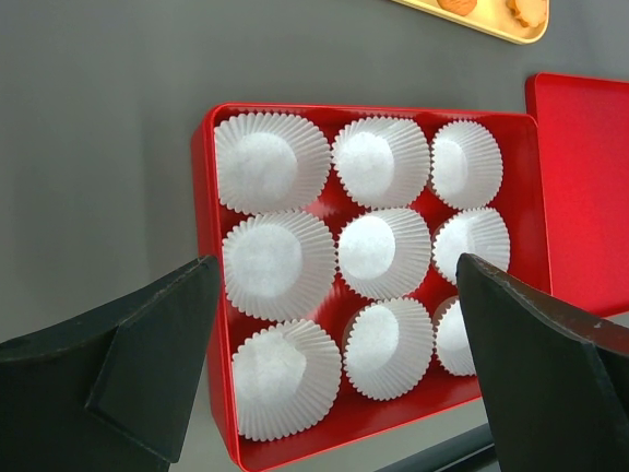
If you stood in front of the camera, facing it, which way, left or right, would you turn your head to look straight at the red lid seen at <598, 132>?
left

Suppose the lens faces south horizontally: is the red lid seen at <598, 132> more to the east or west of the image centre?
west

